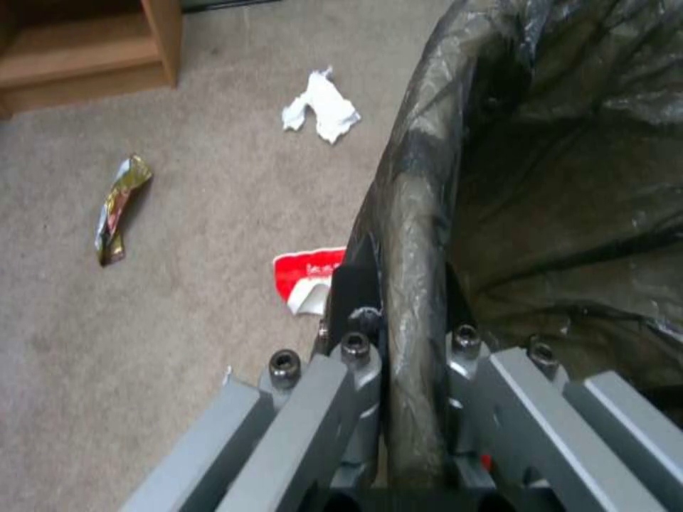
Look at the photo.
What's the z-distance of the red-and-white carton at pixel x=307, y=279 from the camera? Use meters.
0.519 m

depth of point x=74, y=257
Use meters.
0.608 m

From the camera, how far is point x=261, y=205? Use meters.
0.660 m

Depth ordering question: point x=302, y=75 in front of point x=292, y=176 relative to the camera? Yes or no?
no

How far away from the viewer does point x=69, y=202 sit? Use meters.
0.674 m

